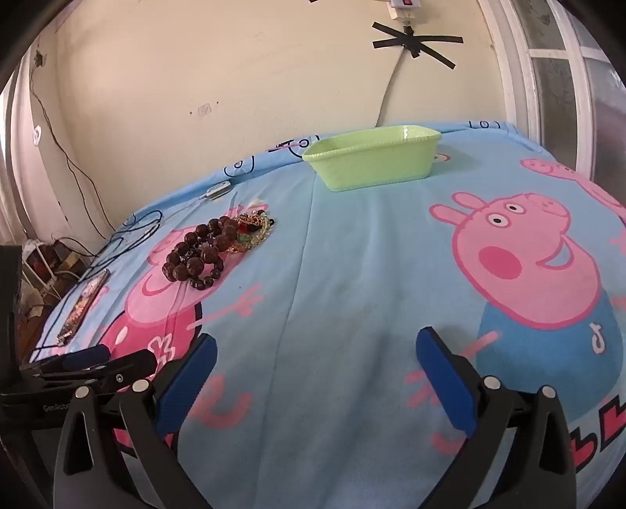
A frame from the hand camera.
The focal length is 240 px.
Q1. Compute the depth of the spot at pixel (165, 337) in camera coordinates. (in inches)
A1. The spot at pixel (165, 337) lies at roughly 6.4 in from the camera.

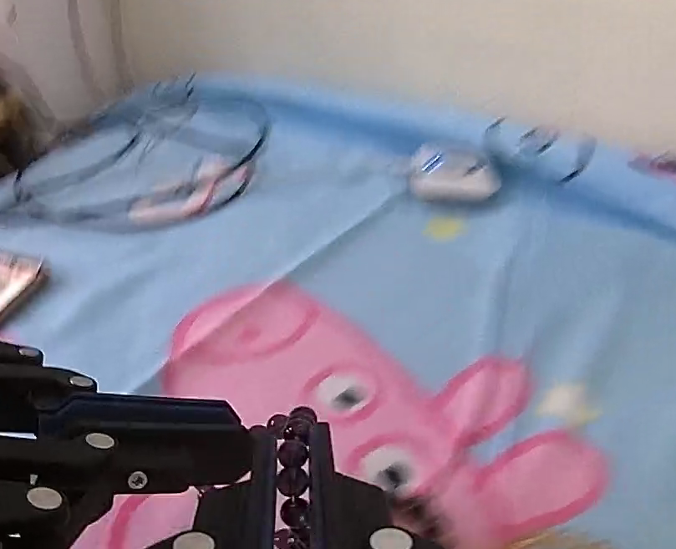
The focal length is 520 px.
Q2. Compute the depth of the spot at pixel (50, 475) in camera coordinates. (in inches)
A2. The spot at pixel (50, 475) lies at roughly 3.4 in from the camera.

